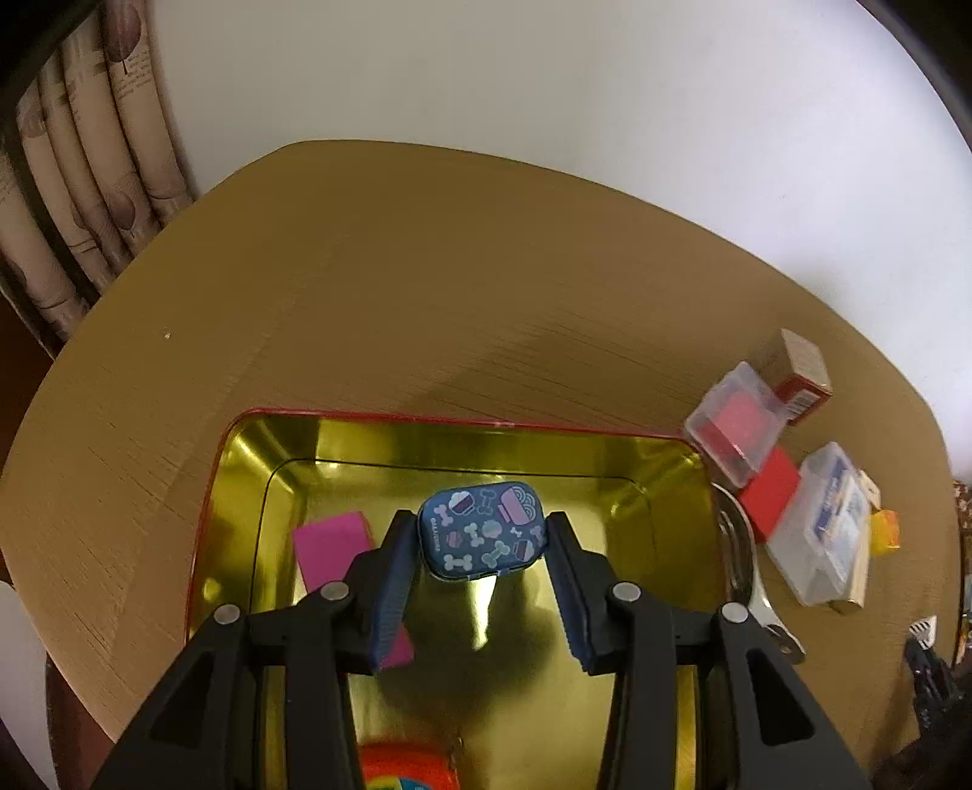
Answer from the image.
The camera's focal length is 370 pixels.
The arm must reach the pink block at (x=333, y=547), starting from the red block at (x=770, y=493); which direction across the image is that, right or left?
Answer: left
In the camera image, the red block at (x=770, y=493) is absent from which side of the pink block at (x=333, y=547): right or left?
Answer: left
